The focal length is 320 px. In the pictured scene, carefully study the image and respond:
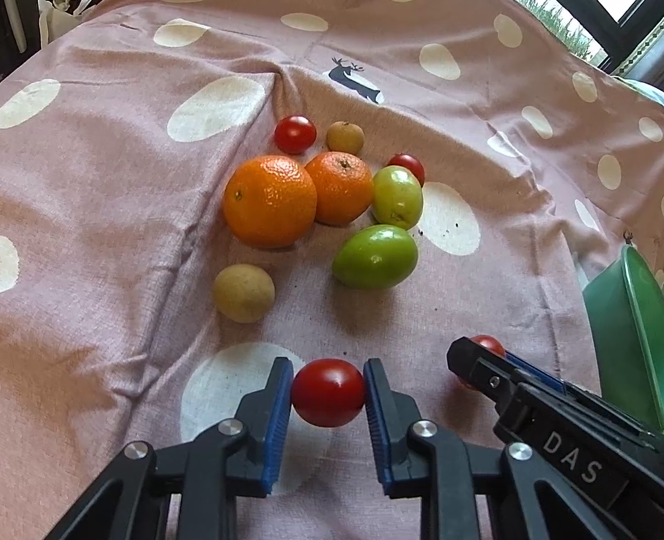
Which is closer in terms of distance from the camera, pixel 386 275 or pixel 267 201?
pixel 267 201

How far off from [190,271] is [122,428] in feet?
0.22

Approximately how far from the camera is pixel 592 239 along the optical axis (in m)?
0.30

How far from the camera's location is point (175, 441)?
3.64 inches

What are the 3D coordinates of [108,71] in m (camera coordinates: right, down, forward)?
(-0.190, -0.175, 0.181)

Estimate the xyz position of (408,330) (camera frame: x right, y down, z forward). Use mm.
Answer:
(41, 32, 165)

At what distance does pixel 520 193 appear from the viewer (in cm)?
24.8

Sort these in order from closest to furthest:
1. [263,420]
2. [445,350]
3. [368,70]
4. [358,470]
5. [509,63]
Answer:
1. [263,420]
2. [358,470]
3. [445,350]
4. [368,70]
5. [509,63]

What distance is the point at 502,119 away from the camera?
0.36m

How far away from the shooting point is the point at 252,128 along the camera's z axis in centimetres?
17.2

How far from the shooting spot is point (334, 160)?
0.16 metres

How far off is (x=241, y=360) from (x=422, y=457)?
0.09 meters

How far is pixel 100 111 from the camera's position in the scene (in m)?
0.16

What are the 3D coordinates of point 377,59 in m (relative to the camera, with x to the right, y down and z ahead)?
(0.056, -0.261, 0.327)

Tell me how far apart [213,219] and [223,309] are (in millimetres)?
43

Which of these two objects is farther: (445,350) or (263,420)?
(445,350)

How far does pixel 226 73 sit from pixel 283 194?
5.12 inches

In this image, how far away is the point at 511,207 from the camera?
0.25 m

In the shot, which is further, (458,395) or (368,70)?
(368,70)

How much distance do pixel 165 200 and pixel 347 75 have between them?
252mm

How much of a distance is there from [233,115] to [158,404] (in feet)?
0.50

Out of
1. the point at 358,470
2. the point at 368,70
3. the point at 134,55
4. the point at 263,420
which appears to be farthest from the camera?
the point at 368,70

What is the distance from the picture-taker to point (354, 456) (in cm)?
12.2
